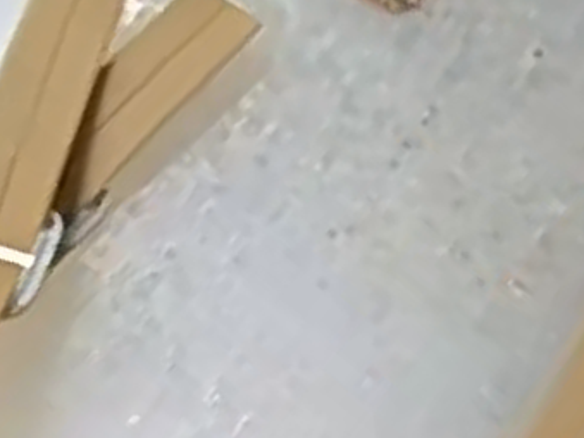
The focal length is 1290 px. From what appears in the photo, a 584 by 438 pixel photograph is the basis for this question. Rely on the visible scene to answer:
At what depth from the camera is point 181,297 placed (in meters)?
0.281

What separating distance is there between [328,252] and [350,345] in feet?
0.071

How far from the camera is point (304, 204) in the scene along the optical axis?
28.7 centimetres

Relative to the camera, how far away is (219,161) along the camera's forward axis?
29.2 centimetres

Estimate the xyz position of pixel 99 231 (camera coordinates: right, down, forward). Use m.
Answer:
(-0.043, 0.003, 0.288)

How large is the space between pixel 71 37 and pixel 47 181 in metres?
0.035

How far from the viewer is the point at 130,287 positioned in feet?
0.927

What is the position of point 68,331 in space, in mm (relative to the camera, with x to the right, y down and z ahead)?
(-48, 24, 279)

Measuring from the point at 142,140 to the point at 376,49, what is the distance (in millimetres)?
58

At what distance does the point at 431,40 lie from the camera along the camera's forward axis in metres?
0.300

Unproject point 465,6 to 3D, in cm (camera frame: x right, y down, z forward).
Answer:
(4.1, -5.0, 30.2)

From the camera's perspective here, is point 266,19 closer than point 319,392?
No

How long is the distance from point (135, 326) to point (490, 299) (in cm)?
7.7

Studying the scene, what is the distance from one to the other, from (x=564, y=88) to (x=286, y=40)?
0.213 feet

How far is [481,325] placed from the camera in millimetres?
274

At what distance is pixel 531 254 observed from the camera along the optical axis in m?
0.279

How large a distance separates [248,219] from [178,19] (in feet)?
0.161

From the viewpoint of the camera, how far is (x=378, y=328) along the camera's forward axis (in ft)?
0.905

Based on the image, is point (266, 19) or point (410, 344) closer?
point (410, 344)

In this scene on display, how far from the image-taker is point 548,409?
0.870ft
